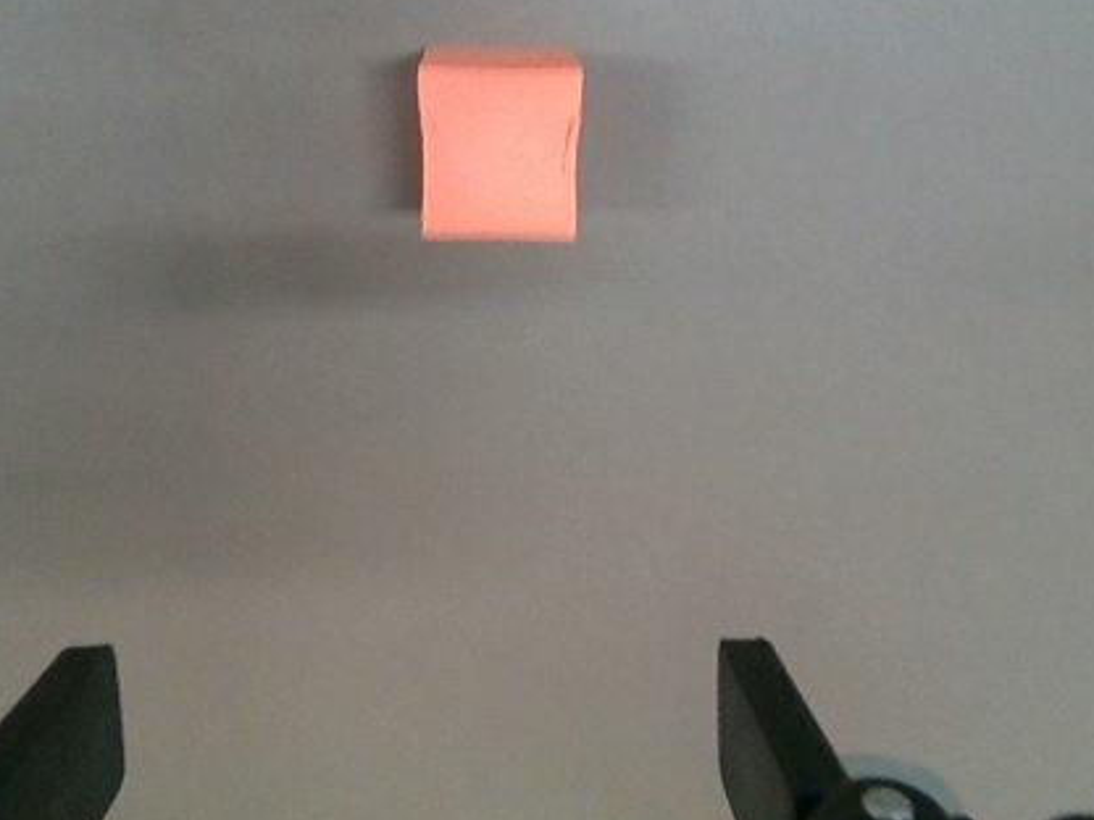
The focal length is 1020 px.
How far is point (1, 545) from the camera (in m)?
0.493
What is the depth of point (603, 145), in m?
0.424
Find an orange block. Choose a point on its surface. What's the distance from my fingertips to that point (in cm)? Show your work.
Where the fingertips would meet: at (420, 658), depth ≈ 16.4 cm
Orange block: at (500, 106), depth ≈ 37.5 cm
Forward = object depth - fingertip depth = 37.5 - 16.4 = 21.1 cm
Right of the fingertips ≈ 1.6 cm
Down from the fingertips ≈ -12.7 cm
Total distance = √(forward² + right² + down²) = √(21.1² + 1.6² + (-12.7)²) = 24.7 cm
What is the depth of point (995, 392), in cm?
45.7
